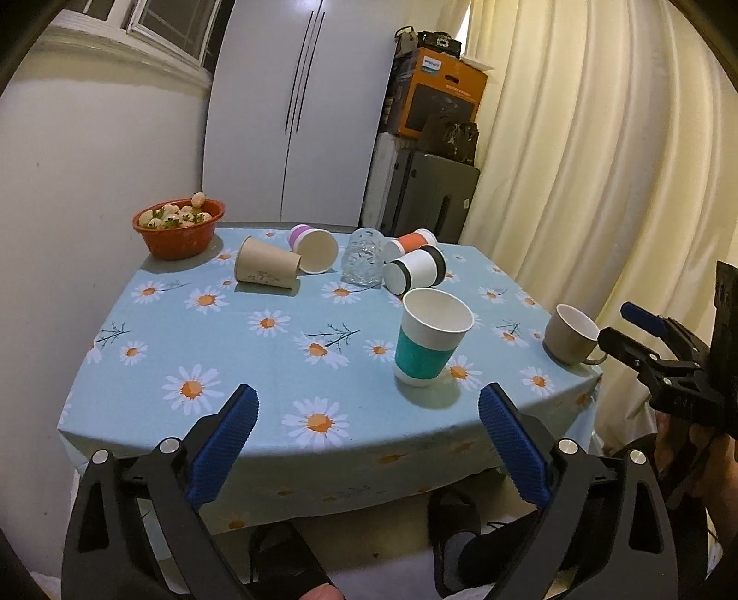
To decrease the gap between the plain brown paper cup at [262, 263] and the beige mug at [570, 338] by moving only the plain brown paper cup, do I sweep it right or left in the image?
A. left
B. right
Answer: B. right
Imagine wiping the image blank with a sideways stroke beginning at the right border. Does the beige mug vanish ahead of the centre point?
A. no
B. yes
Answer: B. yes
